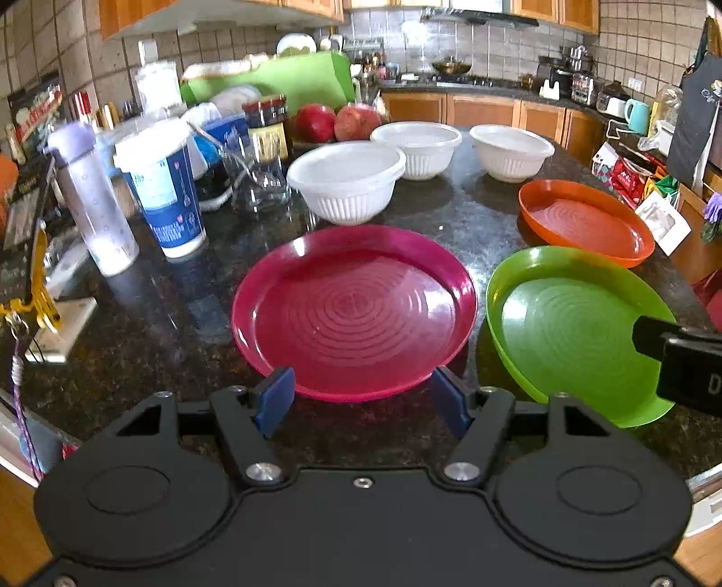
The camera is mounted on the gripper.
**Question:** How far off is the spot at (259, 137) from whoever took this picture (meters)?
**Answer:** 0.427

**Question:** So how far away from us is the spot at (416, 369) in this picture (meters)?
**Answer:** 0.220

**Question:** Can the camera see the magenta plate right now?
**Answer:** Yes

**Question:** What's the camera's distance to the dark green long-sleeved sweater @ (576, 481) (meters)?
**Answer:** No dark green long-sleeved sweater in view

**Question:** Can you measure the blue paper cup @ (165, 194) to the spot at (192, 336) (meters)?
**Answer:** 0.162

